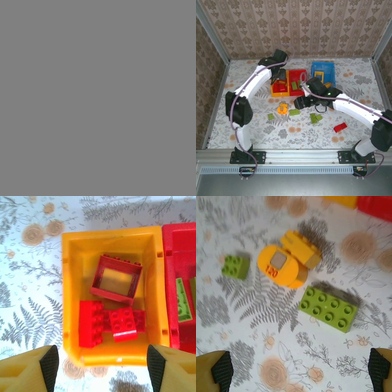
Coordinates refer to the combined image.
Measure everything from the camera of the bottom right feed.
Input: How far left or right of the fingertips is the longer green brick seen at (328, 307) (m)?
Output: 0.034 m right
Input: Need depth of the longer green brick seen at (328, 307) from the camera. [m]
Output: approx. 0.231 m
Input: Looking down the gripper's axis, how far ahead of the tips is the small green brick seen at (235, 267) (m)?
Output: approx. 0.205 m
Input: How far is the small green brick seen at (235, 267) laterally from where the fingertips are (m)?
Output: 0.089 m left
